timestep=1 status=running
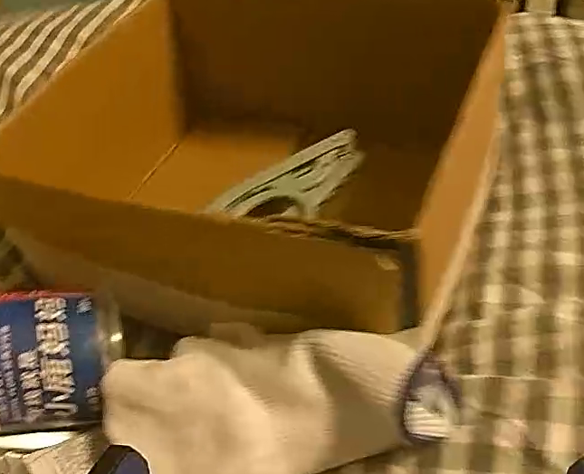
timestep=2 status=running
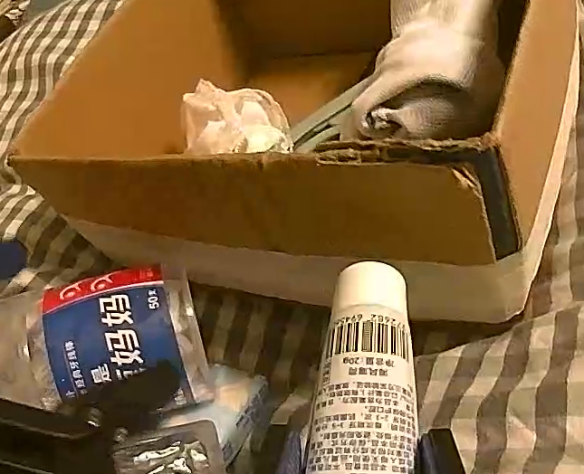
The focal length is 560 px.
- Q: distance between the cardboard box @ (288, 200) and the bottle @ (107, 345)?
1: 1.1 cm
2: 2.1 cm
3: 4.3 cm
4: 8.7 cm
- 4
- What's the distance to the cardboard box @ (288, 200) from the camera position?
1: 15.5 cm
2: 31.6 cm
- 1
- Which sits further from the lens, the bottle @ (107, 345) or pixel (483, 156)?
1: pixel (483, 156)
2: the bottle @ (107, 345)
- 2
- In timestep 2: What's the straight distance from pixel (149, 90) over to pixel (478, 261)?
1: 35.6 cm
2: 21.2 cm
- 2
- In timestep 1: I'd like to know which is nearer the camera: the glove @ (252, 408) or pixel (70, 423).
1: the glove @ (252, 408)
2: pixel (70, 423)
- 1
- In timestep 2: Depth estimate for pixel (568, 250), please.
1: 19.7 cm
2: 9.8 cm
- 1
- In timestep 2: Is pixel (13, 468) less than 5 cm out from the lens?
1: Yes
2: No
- 2
